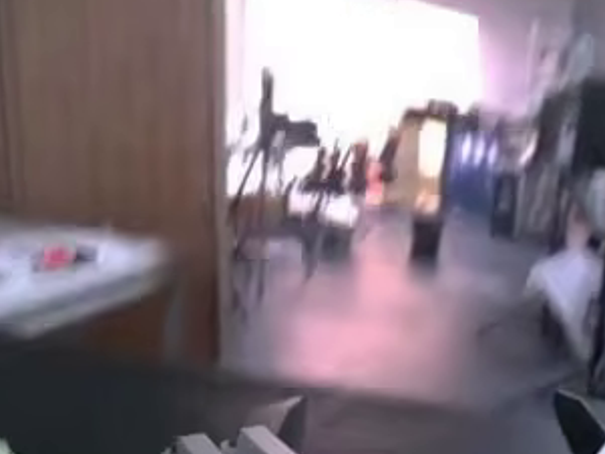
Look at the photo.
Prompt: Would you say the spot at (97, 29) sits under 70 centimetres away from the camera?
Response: nope

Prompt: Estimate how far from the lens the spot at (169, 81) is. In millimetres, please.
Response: It's 1506 millimetres away.

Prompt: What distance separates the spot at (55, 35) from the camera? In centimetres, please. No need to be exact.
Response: About 158 centimetres.

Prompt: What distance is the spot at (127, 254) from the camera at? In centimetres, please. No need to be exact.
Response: 117 centimetres.

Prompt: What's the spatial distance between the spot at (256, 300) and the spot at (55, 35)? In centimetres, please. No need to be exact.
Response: Estimated: 257 centimetres.

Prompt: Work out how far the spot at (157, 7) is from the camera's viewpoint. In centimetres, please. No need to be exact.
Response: Approximately 150 centimetres.

